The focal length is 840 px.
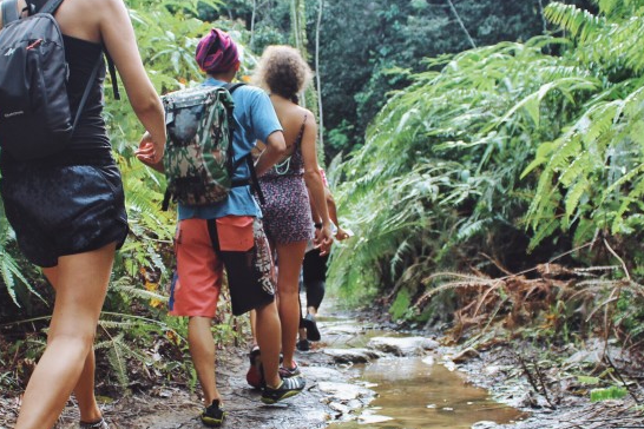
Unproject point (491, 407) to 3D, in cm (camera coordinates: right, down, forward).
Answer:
(92, 105, 467)

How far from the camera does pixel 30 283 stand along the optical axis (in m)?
4.19

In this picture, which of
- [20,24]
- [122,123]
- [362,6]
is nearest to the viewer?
[20,24]

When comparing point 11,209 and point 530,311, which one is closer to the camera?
point 11,209

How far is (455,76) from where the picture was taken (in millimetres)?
9211

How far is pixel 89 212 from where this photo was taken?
2742mm

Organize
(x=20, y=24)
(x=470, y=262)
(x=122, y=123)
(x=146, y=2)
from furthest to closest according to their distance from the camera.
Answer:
1. (x=470, y=262)
2. (x=146, y=2)
3. (x=122, y=123)
4. (x=20, y=24)

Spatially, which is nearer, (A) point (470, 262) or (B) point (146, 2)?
(B) point (146, 2)

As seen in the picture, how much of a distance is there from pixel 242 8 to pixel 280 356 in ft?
86.7

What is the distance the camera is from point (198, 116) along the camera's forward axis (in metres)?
4.18

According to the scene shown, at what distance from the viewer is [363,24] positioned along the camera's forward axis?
91.2 feet

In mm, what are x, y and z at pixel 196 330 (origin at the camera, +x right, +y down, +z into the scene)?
(-650, 600, 4281)

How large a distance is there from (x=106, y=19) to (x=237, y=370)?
3534 millimetres

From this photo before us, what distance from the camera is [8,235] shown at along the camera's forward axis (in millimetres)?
3935

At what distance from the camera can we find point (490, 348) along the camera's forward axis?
6.64m

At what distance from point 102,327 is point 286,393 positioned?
117 cm

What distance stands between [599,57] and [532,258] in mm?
2371

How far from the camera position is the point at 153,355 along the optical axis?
4.72 meters

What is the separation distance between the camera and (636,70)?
545cm

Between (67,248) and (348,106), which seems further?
(348,106)

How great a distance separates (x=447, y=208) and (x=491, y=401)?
3.98m

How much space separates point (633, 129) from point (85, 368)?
2.86m

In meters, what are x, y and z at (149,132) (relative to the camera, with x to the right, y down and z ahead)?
(-0.64, -0.30, 3.04)
